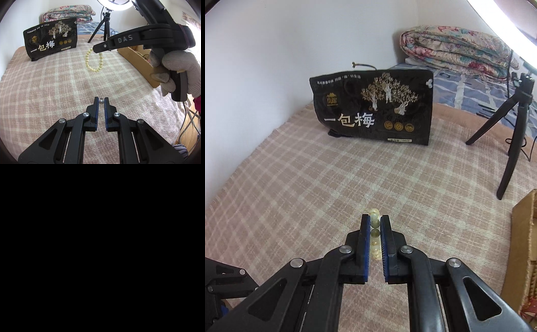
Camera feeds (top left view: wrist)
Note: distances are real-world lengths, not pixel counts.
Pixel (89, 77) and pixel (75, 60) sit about 0.10 m from each other.
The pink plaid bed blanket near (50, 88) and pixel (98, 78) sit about 0.14 m from each other.
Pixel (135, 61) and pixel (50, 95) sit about 0.31 m from each other.
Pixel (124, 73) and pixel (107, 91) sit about 0.11 m from each other.
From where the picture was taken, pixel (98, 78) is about 0.23 m away.
